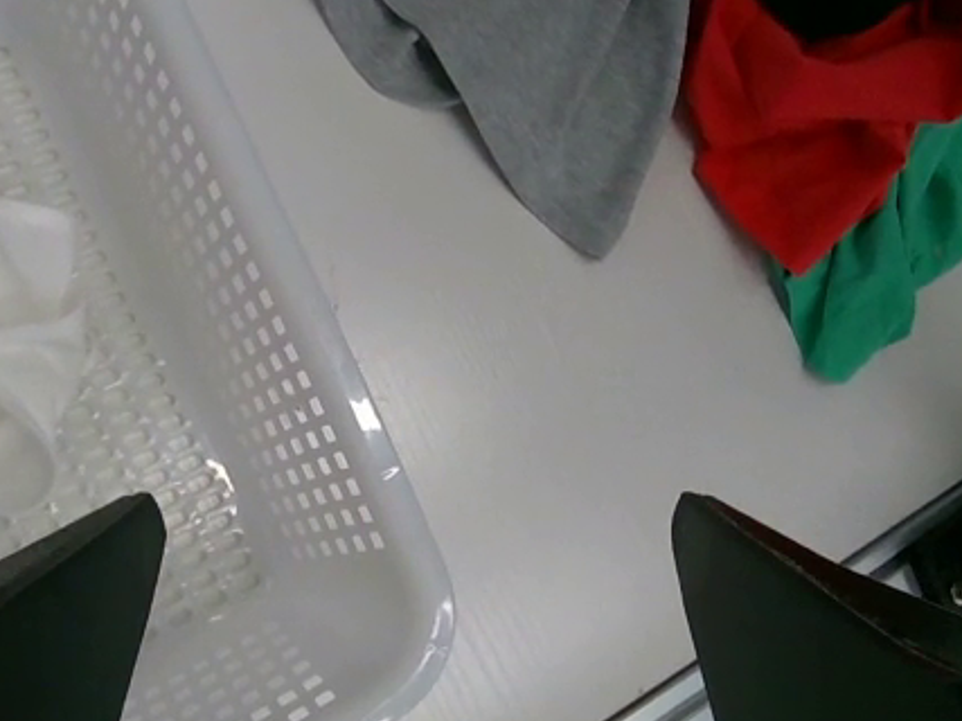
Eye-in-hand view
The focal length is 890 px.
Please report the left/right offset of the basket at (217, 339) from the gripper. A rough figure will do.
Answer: Left 8 cm.
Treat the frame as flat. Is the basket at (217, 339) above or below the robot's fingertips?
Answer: Above.
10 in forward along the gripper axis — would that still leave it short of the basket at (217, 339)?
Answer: No.
